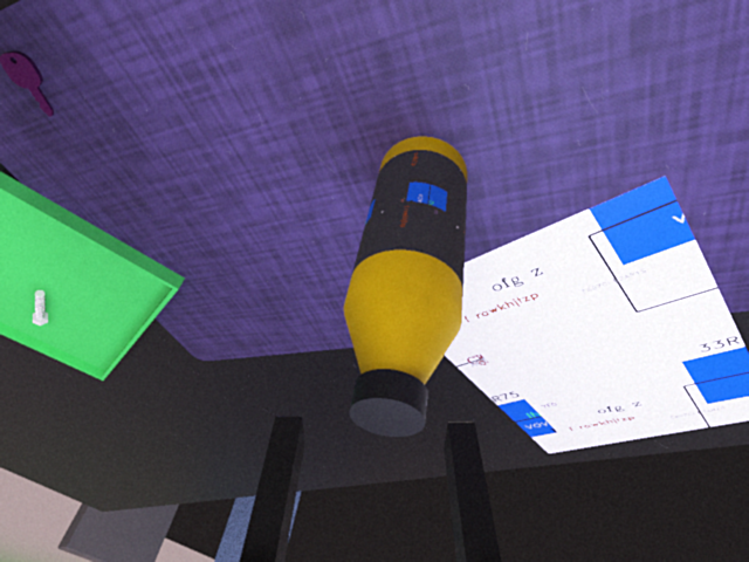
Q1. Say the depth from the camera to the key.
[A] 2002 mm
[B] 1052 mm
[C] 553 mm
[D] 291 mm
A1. [D] 291 mm

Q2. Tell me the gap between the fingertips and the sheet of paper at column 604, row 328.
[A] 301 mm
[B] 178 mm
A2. [A] 301 mm

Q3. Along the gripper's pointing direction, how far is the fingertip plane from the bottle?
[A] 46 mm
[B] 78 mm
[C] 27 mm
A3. [B] 78 mm

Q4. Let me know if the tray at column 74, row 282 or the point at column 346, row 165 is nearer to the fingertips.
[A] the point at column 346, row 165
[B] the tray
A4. [A] the point at column 346, row 165

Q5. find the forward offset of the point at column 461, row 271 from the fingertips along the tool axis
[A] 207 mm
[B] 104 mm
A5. [B] 104 mm

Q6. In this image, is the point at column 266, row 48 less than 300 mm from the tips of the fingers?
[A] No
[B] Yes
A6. [B] Yes

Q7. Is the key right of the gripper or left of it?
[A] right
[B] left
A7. [B] left

